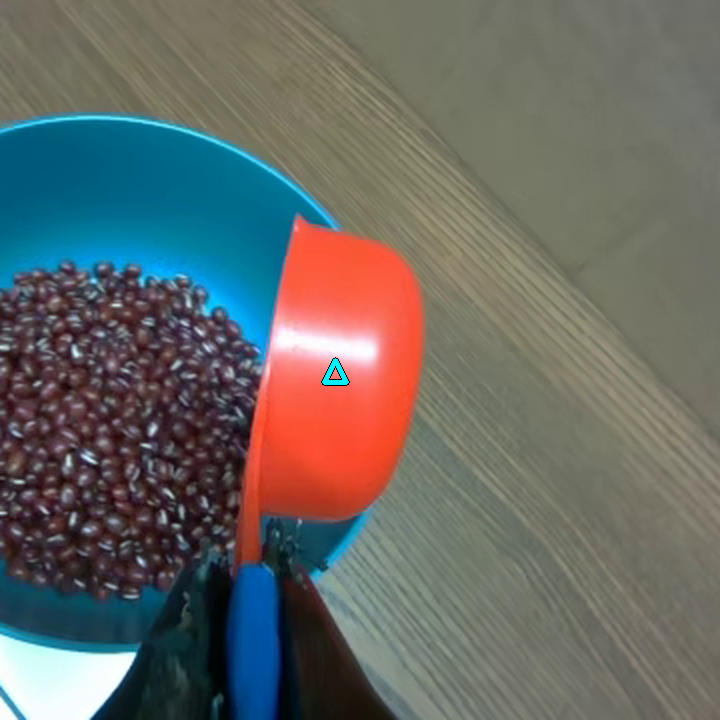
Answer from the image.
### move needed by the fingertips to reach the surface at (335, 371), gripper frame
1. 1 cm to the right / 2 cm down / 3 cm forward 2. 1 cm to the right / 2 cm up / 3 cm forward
2

